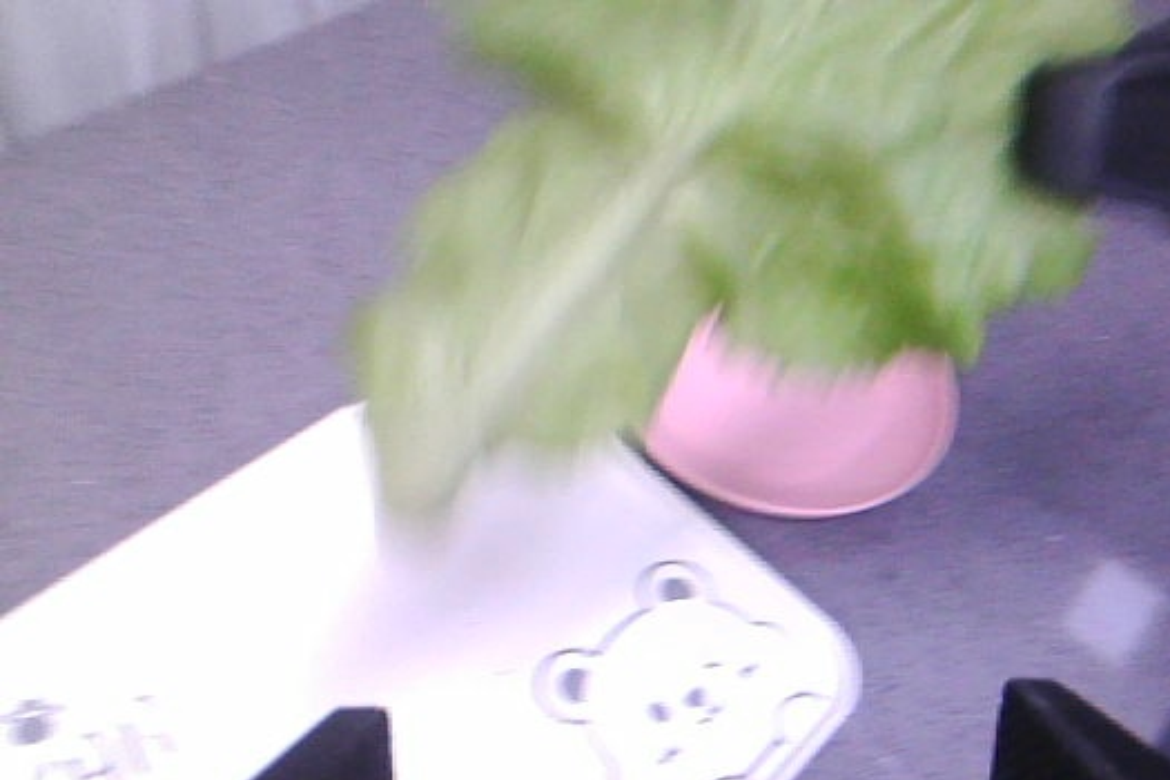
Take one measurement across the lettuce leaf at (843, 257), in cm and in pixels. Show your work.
Real size ≈ 13.7 cm
Opposite edges: (406, 257), (1086, 257)
Apparent size = 1086 - 406 = 680 px
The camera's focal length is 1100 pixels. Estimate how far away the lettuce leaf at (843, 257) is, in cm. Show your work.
Distance from the camera = focal length * real size / apparent size = 1100 * 13.7 / 680 = 22.2 cm
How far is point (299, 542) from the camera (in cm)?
49.4
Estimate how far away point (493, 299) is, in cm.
19.4
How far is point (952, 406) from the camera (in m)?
0.60
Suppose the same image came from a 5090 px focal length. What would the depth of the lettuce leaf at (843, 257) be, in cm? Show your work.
Distance from the camera = focal length * real size / apparent size = 5090 * 13.7 / 680 = 102.5 cm
